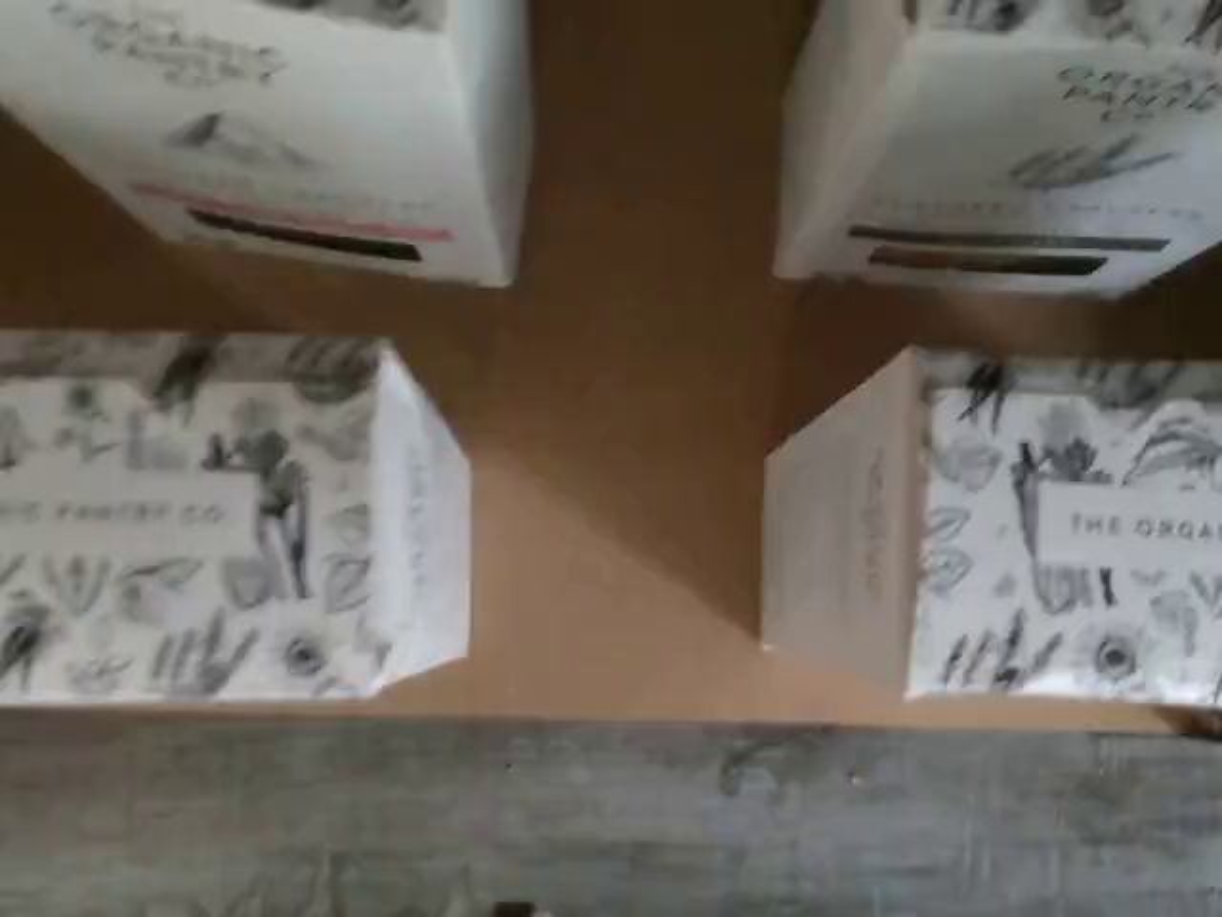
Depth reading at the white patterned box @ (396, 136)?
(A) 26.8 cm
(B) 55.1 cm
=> A
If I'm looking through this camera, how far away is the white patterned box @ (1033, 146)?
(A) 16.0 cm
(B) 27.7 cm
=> B
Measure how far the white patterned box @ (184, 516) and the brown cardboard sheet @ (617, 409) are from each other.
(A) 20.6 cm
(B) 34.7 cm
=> A
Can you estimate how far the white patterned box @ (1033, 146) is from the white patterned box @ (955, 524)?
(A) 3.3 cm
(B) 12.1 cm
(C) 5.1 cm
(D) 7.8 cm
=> B
